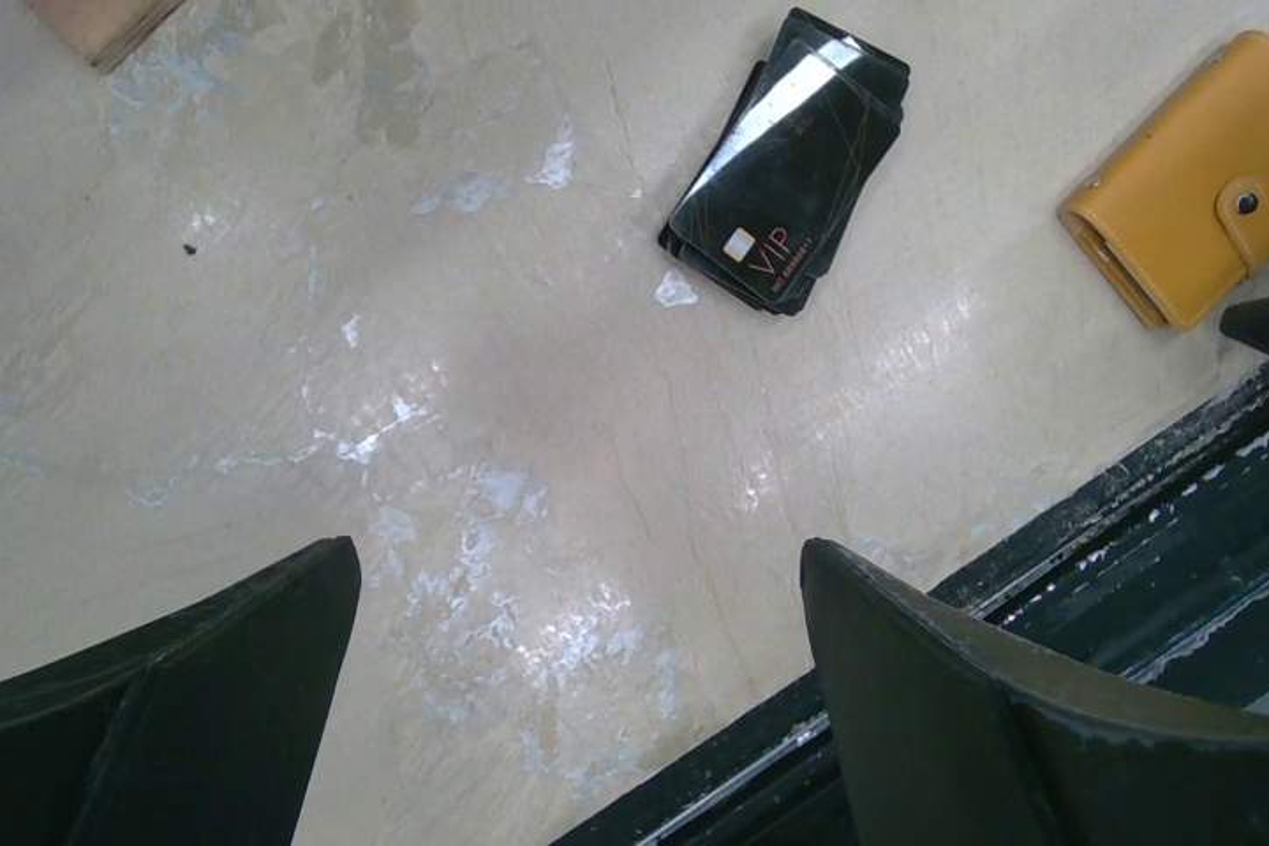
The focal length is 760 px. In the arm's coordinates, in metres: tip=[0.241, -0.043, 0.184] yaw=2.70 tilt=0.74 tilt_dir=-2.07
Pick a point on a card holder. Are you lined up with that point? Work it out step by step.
Card holder: pixel (1188, 210)
Where the gripper would land if lowered vertically: (569, 444)
Offset right in the image ≈ 0.260 m
Offset up in the image ≈ 0.101 m
Image right, in the arm's axes = (cos(yaw), sin(yaw)) = (cos(2.70), sin(2.70)) = (-0.904, 0.427)
Image up, in the arm's axes = (-sin(yaw), cos(yaw)) = (-0.427, -0.904)
Move = offset right × image right + offset up × image up = 0.260 × (-0.904, 0.427) + 0.101 × (-0.427, -0.904) = (-0.278, 0.020) m
Goal = tip + move = (0.241, -0.043) + (-0.278, 0.020) = (-0.037, -0.023) m
Distance to move = √((-0.278)² + 0.020²) = 0.279 m
Lined up (within 0.02 m)? 0.279 ≥ 0.02, so no
